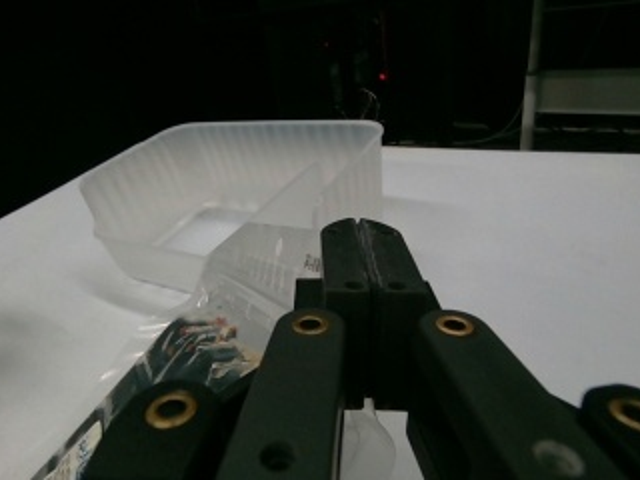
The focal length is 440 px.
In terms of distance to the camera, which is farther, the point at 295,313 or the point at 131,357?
the point at 131,357

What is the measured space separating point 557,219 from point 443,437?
1.083ft

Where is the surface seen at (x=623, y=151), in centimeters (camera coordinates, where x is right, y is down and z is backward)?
(119.6, -35.1, -170.4)

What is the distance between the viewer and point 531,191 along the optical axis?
0.388 meters

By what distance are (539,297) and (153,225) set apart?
34.2 cm

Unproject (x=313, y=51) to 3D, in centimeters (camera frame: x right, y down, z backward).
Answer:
(-2.6, -70.5, -161.6)

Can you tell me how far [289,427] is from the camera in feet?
0.167

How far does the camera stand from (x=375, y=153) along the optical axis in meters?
0.313

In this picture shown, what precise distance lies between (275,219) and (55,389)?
0.193 metres

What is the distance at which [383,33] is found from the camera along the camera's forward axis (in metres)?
2.006

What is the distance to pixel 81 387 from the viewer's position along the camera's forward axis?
11.60 inches

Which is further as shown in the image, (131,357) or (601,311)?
(131,357)

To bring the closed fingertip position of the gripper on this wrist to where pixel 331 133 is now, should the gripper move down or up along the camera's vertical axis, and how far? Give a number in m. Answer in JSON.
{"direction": "up", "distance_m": 0.094}

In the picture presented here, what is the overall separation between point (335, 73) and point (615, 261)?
1.709 m

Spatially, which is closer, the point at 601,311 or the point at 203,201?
the point at 601,311

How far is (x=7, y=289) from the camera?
1.388ft

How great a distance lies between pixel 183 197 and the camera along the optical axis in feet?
1.483

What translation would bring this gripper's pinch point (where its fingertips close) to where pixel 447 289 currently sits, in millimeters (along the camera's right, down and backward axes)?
(80, 28, -191)

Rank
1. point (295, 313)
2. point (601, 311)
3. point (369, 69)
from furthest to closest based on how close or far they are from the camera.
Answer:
point (369, 69) → point (601, 311) → point (295, 313)

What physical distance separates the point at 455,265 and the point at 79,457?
0.893ft

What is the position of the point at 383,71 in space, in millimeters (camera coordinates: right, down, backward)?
(302, -810, -2079)

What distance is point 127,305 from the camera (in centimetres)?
35.9

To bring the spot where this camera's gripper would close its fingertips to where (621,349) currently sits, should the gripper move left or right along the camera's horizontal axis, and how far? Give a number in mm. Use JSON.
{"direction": "right", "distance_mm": 157}

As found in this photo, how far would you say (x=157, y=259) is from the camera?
13.29 inches

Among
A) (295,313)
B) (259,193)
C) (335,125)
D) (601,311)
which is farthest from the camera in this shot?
(259,193)

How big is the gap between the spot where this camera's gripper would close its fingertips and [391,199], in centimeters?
31.8

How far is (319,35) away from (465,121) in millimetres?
857
